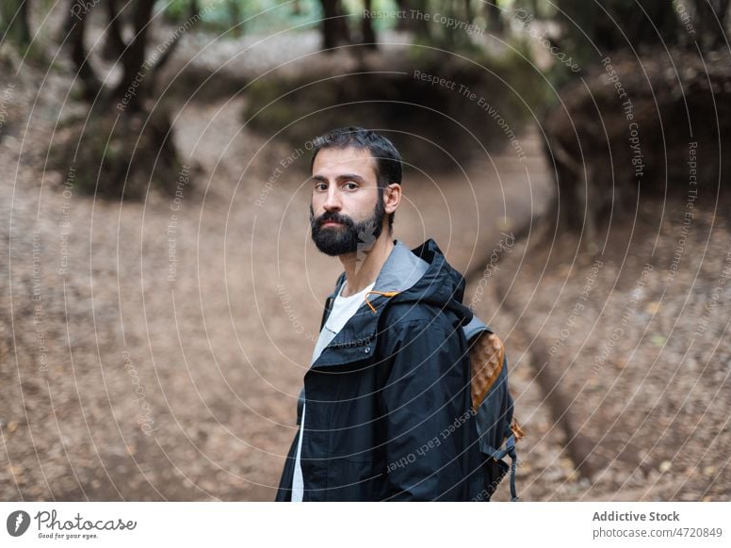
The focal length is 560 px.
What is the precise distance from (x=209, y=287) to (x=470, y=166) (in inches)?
277

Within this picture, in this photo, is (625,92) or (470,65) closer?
(625,92)

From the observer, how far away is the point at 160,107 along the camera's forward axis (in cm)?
864

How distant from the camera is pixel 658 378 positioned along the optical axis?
3835mm

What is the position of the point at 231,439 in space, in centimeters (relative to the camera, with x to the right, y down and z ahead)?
(-99, 122, 413)

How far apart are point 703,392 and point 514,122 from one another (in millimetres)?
9206

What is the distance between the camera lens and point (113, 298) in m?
5.12

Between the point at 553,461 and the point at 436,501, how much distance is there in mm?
2452

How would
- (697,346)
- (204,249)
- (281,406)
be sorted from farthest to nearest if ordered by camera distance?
(204,249) → (281,406) → (697,346)

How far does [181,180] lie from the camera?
8.15m

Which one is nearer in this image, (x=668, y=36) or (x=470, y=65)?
(x=668, y=36)

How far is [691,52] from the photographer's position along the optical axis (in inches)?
214

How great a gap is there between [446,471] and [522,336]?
3.88m

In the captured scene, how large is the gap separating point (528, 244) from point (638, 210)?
144 cm

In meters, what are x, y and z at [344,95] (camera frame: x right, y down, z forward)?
(-0.41, -3.43, 10.80)

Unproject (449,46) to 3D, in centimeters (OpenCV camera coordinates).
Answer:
(159, -429, 1059)

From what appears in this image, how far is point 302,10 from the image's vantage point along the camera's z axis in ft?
36.3

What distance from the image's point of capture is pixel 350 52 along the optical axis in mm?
11109

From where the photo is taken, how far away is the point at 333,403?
1660 mm

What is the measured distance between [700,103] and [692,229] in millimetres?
1254

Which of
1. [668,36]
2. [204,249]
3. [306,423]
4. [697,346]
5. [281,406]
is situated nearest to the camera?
[306,423]

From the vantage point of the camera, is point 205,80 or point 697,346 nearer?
point 697,346

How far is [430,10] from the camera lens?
11.1 metres
